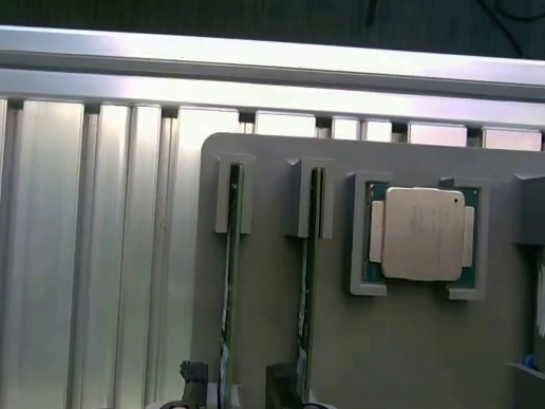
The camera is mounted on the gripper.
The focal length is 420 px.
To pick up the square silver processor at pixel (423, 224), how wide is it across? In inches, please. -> Approx. 1.7 inches.
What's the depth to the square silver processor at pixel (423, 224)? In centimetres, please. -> Approx. 19.3 centimetres.
